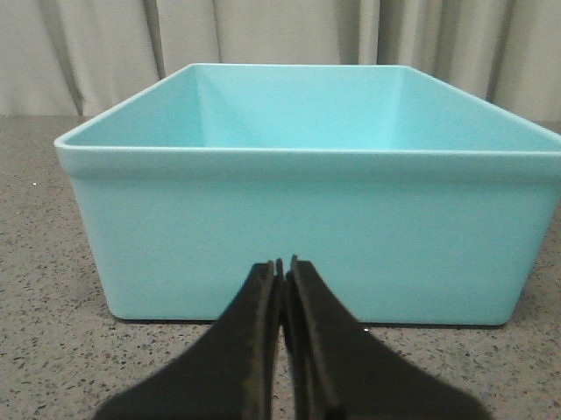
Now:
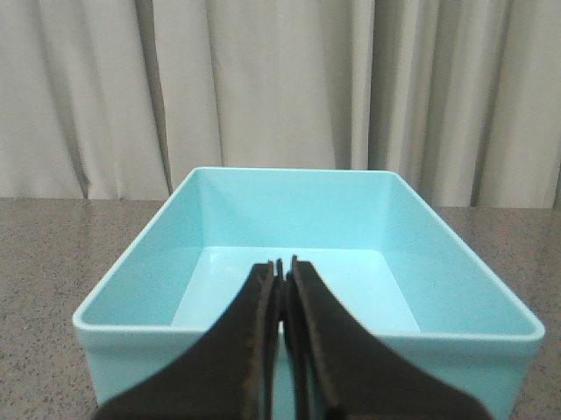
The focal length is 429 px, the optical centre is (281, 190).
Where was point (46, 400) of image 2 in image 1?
[39, 267]
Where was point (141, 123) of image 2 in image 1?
[134, 31]
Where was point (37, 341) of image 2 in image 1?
[30, 223]
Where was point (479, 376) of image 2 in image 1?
[506, 201]
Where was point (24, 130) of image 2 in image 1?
[11, 41]
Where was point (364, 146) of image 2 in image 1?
[372, 54]
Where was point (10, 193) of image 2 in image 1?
[2, 111]
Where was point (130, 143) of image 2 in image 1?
[123, 54]
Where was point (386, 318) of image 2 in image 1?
hidden
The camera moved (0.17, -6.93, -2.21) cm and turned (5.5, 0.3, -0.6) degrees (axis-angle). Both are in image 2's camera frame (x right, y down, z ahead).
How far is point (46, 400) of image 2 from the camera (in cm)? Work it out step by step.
Match in image 1: (39, 267)
Lens distortion: small
Corrected for the turn = (39, 267) rotated by (-5.5, -0.3, 0.6) degrees = (30, 308)
Parallax in y = 308 - 400 = -92 px
Pixels from centre = 308 - 190 = 118 px
Depth = (focal length * move down - pixels from centre * move ahead) / parallax = (429 * (-6.93) - 118 * (-2.21)) / (-92) = (-2972.97 - (-260.78)) / (-92) = -2712.19 / (-92) = 29.5 cm
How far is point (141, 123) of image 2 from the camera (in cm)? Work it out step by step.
Match in image 1: (134, 31)
Lens distortion: small
Corrected for the turn = (134, 31) rotated by (-5.5, -0.3, 0.6) degrees = (137, 75)
Parallax in y = 75 - 123 = -48 px
Pixels from centre = 75 - 190 = -115 px
Depth = (focal length * move down - pixels from centre * move ahead) / parallax = (429 * (-6.93) - (-115) * (-2.21)) / (-48) = (-2972.97 - 254.15) / (-48) = -3227.12 / (-48) = 67.2 cm
